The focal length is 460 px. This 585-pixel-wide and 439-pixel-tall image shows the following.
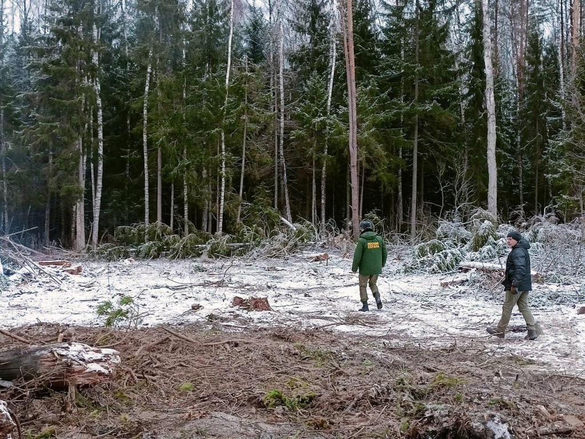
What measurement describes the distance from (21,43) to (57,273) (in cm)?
2433

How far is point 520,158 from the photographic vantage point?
27.6 metres

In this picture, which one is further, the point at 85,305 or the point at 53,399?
the point at 85,305

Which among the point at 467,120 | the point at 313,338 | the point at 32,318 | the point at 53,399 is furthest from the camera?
the point at 467,120

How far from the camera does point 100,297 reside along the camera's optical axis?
9.40 m

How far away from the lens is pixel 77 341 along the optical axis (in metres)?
5.59

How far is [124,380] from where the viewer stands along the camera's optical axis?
4.59m

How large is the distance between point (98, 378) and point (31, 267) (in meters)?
7.91

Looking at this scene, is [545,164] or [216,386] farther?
[545,164]

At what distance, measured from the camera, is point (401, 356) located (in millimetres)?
5684

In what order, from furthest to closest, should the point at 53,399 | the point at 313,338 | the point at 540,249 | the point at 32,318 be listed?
the point at 540,249
the point at 32,318
the point at 313,338
the point at 53,399

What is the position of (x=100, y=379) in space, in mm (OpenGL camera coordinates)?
(-1837, -1536, -4406)

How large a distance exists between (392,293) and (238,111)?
40.6 ft

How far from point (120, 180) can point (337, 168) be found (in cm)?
1239

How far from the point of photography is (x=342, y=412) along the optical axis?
13.1 ft

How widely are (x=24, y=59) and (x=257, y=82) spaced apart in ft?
56.4

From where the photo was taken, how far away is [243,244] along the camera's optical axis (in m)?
16.9

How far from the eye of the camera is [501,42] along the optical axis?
1250 inches

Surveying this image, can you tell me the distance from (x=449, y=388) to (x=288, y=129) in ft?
71.5

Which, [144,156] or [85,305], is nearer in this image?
[85,305]

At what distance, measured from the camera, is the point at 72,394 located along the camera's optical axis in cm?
411

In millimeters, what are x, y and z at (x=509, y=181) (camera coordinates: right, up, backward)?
(13315, 2333, -28234)

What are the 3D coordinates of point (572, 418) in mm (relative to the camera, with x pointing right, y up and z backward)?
(2350, -1665, -3855)
